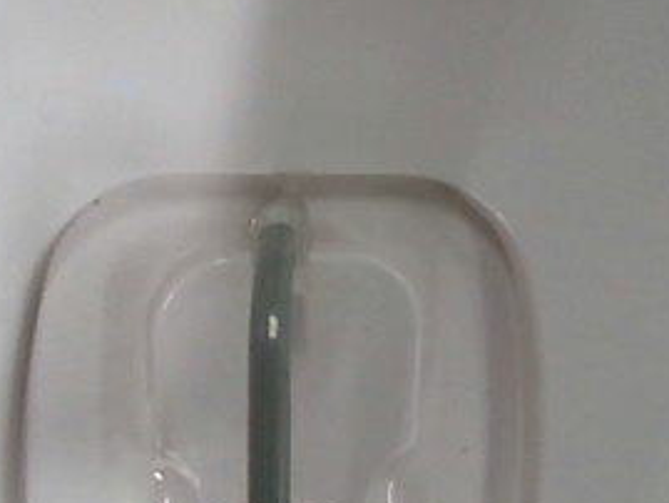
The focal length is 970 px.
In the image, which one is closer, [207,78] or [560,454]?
[207,78]

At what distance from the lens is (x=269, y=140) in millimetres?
171

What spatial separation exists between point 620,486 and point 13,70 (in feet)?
0.47

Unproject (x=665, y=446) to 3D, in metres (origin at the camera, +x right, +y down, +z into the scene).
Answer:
(0.068, 0.040, 0.199)

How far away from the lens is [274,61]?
0.17m

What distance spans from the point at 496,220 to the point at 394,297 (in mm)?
24

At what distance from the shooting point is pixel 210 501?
7.00 inches

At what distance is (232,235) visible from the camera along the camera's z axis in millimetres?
172

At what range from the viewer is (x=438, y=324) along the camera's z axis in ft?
0.61

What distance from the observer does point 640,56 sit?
18.1cm

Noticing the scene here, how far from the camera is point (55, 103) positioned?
0.538 feet

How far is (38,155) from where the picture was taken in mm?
166

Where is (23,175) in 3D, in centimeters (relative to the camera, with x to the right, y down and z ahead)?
(-5.4, -1.3, 16.6)

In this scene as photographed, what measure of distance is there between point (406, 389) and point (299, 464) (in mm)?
25

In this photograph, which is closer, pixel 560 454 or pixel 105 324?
pixel 105 324

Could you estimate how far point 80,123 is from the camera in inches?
6.52

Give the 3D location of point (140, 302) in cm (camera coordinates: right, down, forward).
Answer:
(-3.4, 0.9, 17.2)

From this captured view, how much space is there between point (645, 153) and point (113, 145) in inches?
3.95

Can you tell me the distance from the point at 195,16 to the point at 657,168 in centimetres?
9.3

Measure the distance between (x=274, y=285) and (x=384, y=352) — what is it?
1.40 inches
